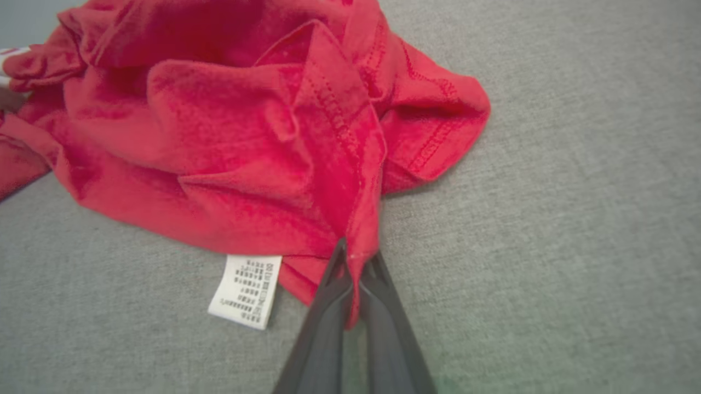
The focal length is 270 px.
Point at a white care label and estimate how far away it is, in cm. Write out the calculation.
Pixel: (246, 291)
Opposite edges: (236, 322), (255, 256)
Apparent size = √((255 - 236)² + (322 - 256)²) = 69 px
Physical size ≈ 2.4 cm
Depth = focal length · physical size / apparent size = 270 · 2.4 / 69 = 9.4 cm
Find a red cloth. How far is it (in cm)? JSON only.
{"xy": [263, 137], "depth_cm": 10.3}
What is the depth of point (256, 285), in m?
0.099
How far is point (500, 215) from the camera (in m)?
0.096
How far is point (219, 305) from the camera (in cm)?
9.9
